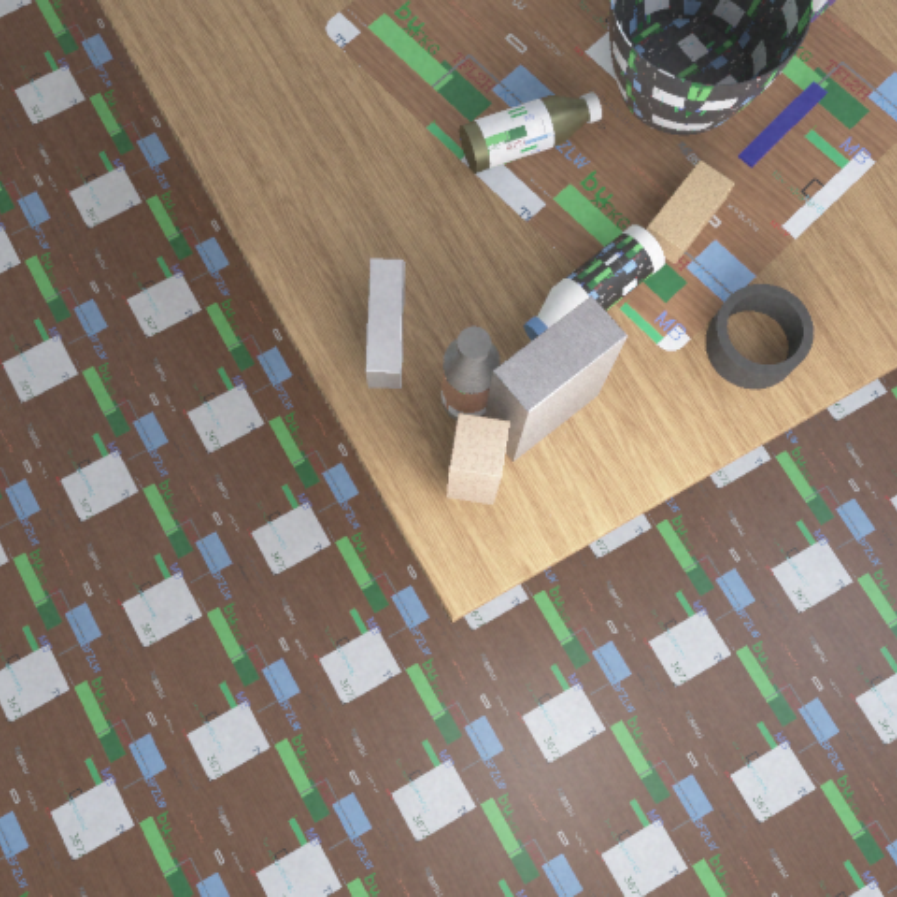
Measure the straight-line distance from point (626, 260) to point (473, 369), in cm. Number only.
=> 23
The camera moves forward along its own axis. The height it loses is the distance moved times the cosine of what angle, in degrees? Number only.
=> 15
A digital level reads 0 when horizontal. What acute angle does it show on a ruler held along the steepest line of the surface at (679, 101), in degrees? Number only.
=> 81
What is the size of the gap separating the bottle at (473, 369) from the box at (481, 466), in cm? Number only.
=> 3
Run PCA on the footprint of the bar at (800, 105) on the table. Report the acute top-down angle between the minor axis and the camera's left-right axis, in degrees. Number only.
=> 40
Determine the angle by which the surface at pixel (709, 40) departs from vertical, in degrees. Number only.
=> 89
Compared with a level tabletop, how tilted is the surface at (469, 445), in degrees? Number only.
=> 0
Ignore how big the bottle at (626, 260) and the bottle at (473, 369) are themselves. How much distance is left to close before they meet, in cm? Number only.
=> 6
